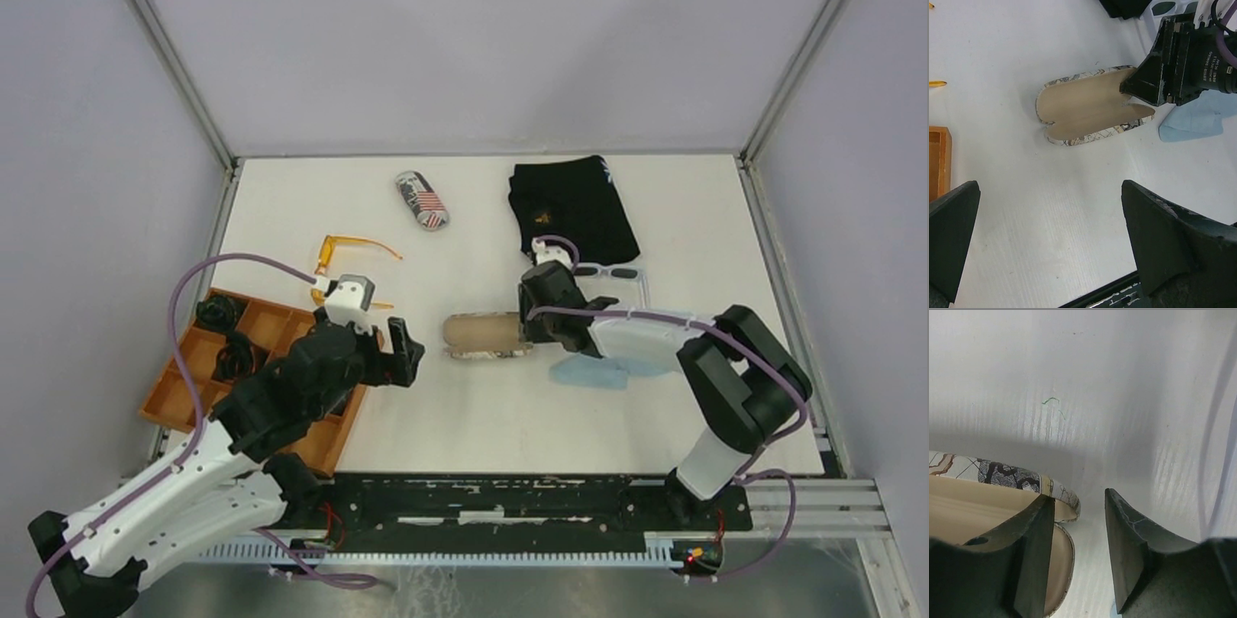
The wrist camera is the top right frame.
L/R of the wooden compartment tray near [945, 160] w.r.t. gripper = left
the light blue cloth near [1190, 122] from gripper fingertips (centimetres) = 36
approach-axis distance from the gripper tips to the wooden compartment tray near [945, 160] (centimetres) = 8
